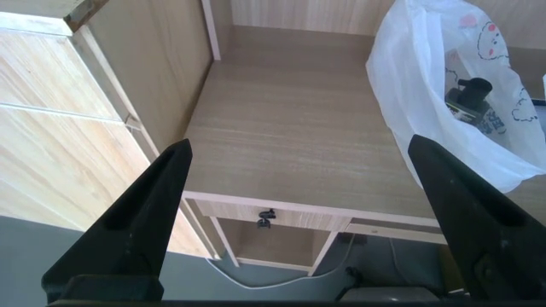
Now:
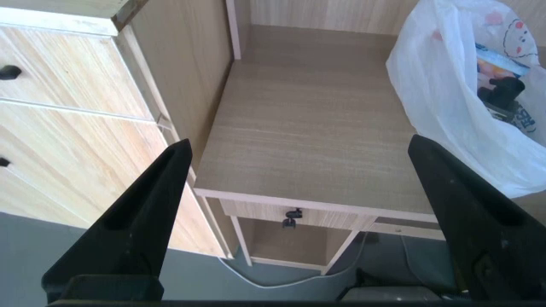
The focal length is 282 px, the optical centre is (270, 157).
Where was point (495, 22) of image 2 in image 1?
[469, 25]
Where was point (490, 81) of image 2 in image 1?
[460, 82]
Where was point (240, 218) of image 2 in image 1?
[219, 219]
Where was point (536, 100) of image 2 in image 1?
[503, 101]
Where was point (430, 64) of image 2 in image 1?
[402, 65]
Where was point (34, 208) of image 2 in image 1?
[19, 209]
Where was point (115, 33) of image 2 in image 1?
[70, 33]
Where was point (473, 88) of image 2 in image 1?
[440, 90]
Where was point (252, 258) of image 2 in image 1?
[238, 259]
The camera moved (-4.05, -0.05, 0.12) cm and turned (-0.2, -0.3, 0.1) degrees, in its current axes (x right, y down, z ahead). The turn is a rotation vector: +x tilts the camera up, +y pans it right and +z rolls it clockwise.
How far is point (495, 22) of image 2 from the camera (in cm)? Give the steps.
Match in image 1: (469, 25)
Lens distortion: small
Corrected for the turn = (469, 25) rotated by (0.2, 0.3, -0.1) degrees = (471, 23)
Disparity in x = 471 − 495 = -24 px
Pixels from centre = 471 − 270 = 201 px
Depth = (focal length × move right − pixels from centre × move ahead) ÷ disparity = (282 × (-4.05) − 201 × 0.12) ÷ (-24) = (-1142.1 − 24.12) ÷ (-24) = -1166.22 ÷ (-24) = 48.6 cm
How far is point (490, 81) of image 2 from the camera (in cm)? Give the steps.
Match in image 1: (460, 82)
Lens distortion: small
Corrected for the turn = (460, 82) rotated by (0.2, 0.3, -0.1) degrees = (462, 80)
Disparity in x = 462 − 490 = -28 px
Pixels from centre = 462 − 270 = 192 px
Depth = (focal length × move right − pixels from centre × move ahead) ÷ disparity = (282 × (-4.05) − 192 × 0.12) ÷ (-28) = (-1142.1 − 23.04) ÷ (-28) = -1165.14 ÷ (-28) = 41.6 cm
